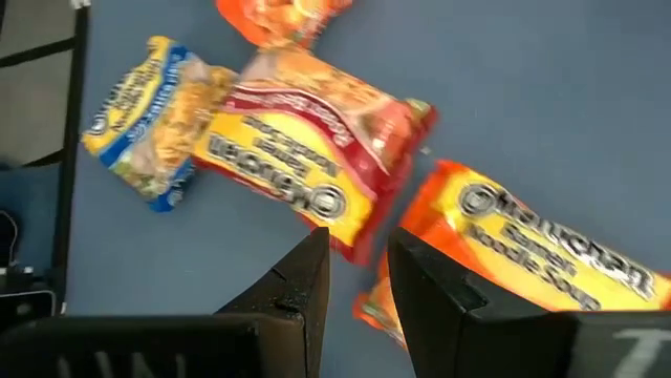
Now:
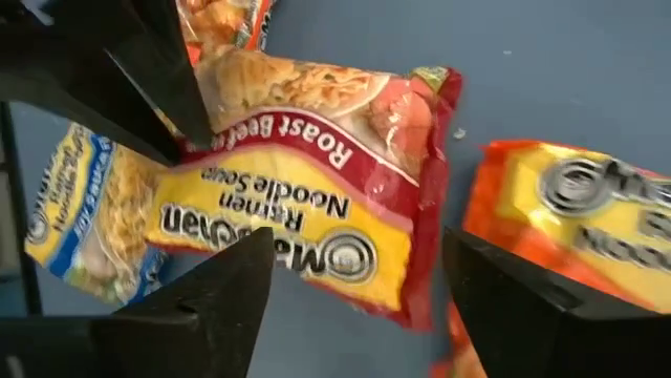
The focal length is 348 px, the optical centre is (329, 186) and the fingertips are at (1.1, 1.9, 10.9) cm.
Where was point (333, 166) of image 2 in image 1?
[338, 144]
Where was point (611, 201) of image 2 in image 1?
[493, 213]
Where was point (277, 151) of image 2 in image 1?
[303, 121]
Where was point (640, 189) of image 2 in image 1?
[511, 211]
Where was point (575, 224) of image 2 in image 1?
[469, 221]
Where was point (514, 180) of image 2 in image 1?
[447, 188]
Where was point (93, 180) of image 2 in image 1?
[155, 101]
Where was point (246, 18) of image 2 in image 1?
[305, 23]
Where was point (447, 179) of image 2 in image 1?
[408, 176]
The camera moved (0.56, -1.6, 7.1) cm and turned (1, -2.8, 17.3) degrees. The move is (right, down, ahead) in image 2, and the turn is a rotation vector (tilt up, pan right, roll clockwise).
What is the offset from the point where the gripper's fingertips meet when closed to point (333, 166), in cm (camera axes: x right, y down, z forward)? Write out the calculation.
Same point in image 1: (338, 144)
Lens distortion: small
With the camera's turn undone = (338, 144) rotated by (-1, 2.8, -17.3) degrees = (343, 147)
Parallax in y = 147 - 166 = -19 px
Pixels from centre = 147 - 186 = -39 px
Depth = (focal length * move down - pixels from centre * move ahead) / parallax = (348 * (-1.6) - (-39) * 7.1) / (-19) = (-556.8 - (-276.9)) / (-19) = -279.9 / (-19) = 14.7 cm
Right of the camera = (x - centre x) * depth / focal length = (333 - 329) * 14.7 / 348 = 0.2 cm
Down from the camera = (y - centre y) * depth / focal length = (166 - 186) * 14.7 / 348 = -0.8 cm
Offset = (right, down, depth) - fingertips = (0.2, -0.8, 14.7) - (1.1, 1.9, 10.9) = (-0.9, -2.7, 3.8) cm
Would closing now pinch that exact spot? no
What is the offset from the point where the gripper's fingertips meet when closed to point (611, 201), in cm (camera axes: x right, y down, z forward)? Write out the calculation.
Same point in image 1: (493, 213)
Lens distortion: small
With the camera's turn undone = (493, 213) rotated by (-1, 2.8, -17.3) degrees = (516, 166)
Parallax in x = 516 - 611 = -95 px
Pixels from centre = 516 - 329 = 187 px
Depth = (focal length * move right - pixels from centre * move ahead) / parallax = (348 * 0.56 - 187 * 7.1) / (-95) = (194.88 - 1327.7) / (-95) = -1132.82 / (-95) = 11.9 cm
Right of the camera: about 9.8 cm
Down from the camera: about 0.5 cm
Offset = (right, down, depth) - fingertips = (9.8, 0.5, 11.9) - (1.1, 1.9, 10.9) = (8.7, -1.4, 1.0) cm
Would closing now pinch that exact spot? no
